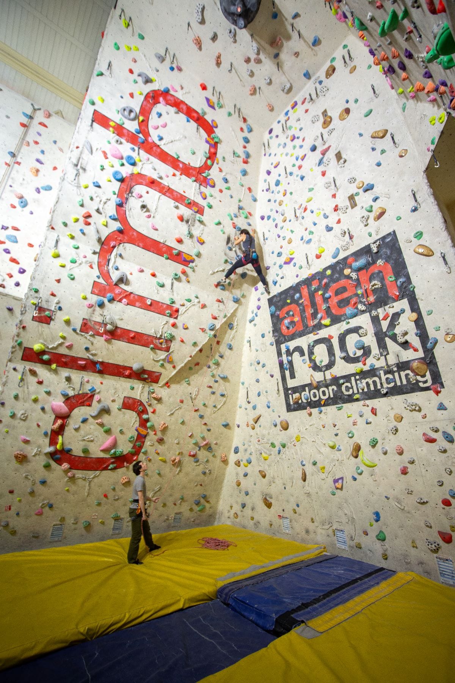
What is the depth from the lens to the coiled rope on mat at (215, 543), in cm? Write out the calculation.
Opposite edges: (198, 542), (236, 545)
Actual span across the line of sight ~ 38.2 cm
Span in pixels = sqrt((236 - 198)**2 + (545 - 542)**2) = 38 px
Focal length ~ 310 px
Distance = focal length * actual span / span in pixels = 310 * 38.2 / 38 = 311.6 cm
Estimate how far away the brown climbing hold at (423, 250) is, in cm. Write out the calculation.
Opposite edges: (413, 248), (434, 254)
Actual span across the line of sight ~ 17.3 cm
Span in pixels = sqrt((434 - 413)**2 + (254 - 248)**2) = 22 px
Distance = focal length * actual span / span in pixels = 310 * 17.3 / 22 = 243.8 cm
